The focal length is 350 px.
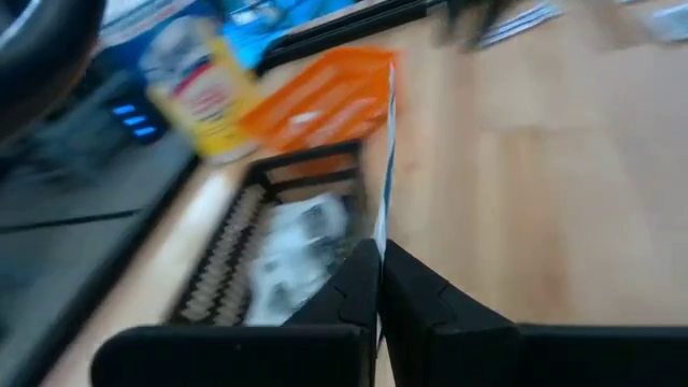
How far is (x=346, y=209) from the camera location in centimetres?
28.9

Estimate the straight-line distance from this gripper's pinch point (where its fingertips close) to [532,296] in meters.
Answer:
0.13

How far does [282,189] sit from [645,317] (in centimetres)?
25.6

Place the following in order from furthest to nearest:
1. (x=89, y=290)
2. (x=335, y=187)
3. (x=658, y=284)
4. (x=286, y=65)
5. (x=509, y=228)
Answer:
(x=286, y=65), (x=89, y=290), (x=335, y=187), (x=509, y=228), (x=658, y=284)

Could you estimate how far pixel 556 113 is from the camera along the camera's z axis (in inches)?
10.88

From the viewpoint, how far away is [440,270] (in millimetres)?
223

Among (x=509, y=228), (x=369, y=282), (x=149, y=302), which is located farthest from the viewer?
(x=149, y=302)

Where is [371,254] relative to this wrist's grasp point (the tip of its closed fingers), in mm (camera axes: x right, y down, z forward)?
(-3, -4, -17)

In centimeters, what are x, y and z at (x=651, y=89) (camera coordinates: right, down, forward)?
(22.5, -7.9, 25.3)

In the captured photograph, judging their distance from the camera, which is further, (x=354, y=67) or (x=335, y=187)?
(x=354, y=67)

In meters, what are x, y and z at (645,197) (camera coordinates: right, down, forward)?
(0.175, 0.000, 0.202)

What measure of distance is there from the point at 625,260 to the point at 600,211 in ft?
0.12

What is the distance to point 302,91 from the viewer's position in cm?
40.5

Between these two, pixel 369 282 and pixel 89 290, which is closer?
pixel 369 282

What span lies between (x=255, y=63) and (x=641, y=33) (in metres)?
0.55

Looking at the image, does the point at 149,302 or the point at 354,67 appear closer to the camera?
the point at 149,302

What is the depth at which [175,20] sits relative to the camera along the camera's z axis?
0.34 meters

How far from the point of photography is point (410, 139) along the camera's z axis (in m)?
0.33

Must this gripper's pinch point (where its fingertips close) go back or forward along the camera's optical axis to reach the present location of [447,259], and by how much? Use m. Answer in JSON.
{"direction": "forward", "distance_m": 0.117}

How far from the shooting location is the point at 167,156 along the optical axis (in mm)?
3021

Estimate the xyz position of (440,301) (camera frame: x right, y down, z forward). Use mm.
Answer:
(18, 20, 66)

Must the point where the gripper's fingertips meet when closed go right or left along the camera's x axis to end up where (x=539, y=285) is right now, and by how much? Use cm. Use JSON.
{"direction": "right", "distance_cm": 9.7}

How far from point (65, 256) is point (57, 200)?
1.25 m

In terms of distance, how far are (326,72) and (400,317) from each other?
38.1cm

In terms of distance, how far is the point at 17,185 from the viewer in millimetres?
3887

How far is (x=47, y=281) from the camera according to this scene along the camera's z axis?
2335 mm

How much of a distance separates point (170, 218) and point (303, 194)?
20.4 centimetres
